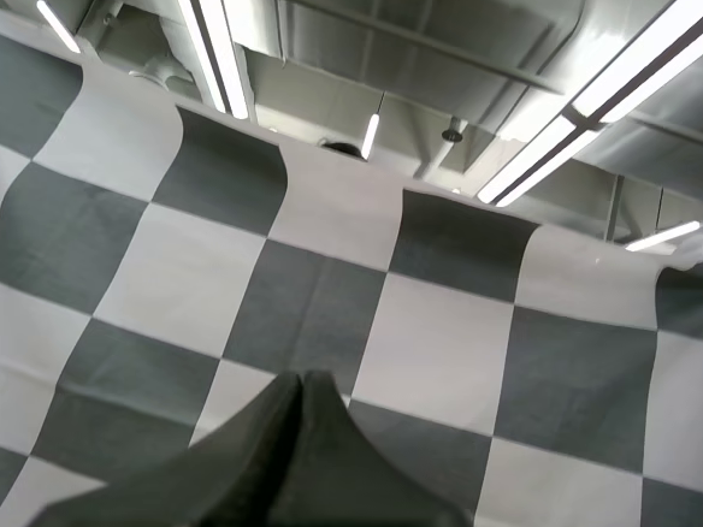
(1) Work out how far the point at x=494, y=35 is from the camera's viewpoint. Use m.
Solution: The point at x=494, y=35 sits about 2.085 m away.
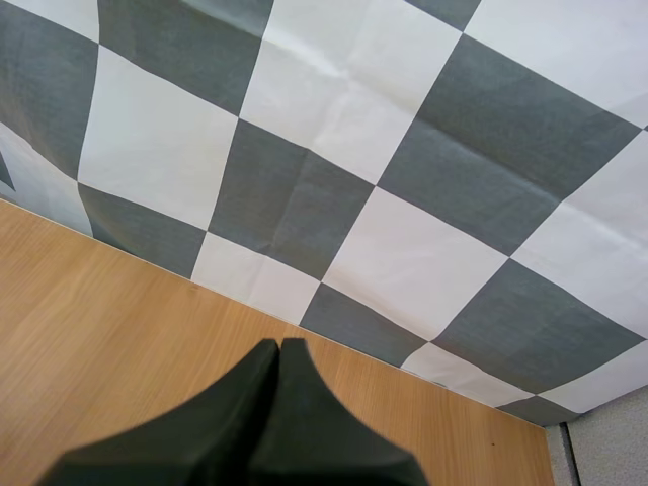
(2) Work out how far the point at x=443, y=396 is from the camera's viewpoint. Use m.
Solution: The point at x=443, y=396 sits about 0.549 m away.
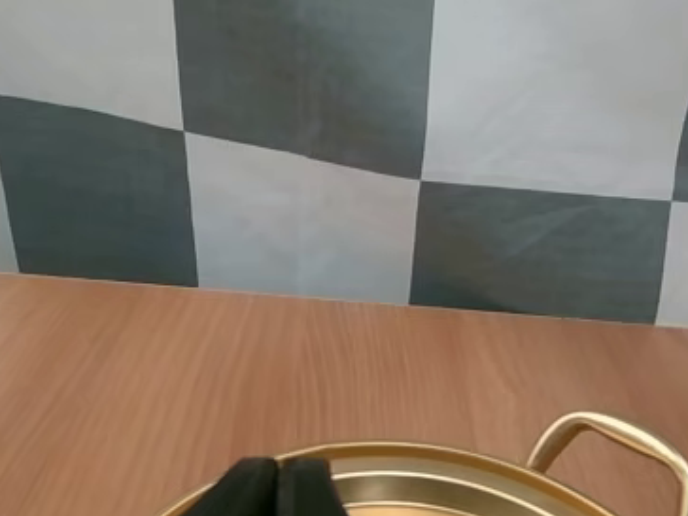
(3) Work out how far the point at x=244, y=76 is from the camera's viewpoint. Use m.
Solution: The point at x=244, y=76 sits about 0.449 m away.
